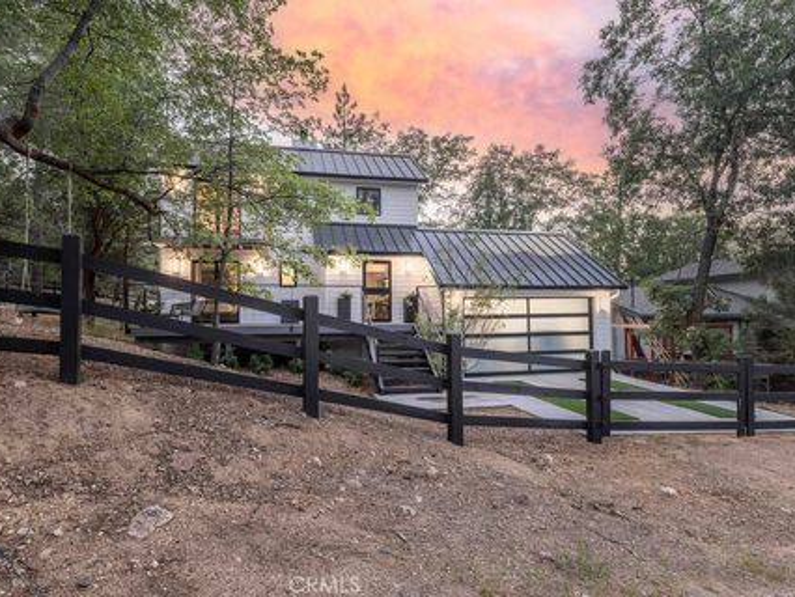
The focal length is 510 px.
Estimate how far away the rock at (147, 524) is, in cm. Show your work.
Edges: (127, 533), (167, 508)
True size ≈ 27.9 cm
Size in pixels = √((167 - 127)² + (533 - 508)²) = 47 px
Distance = focal length × true size / size in pixels = 510 × 27.9 / 47 = 302.7 cm
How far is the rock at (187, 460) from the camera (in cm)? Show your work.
Edges: (171, 457), (201, 457)
True size ≈ 22.0 cm
Size in pixels = 201 - 171 = 30 px
Distance = focal length × true size / size in pixels = 510 × 22.0 / 30 = 374.0 cm
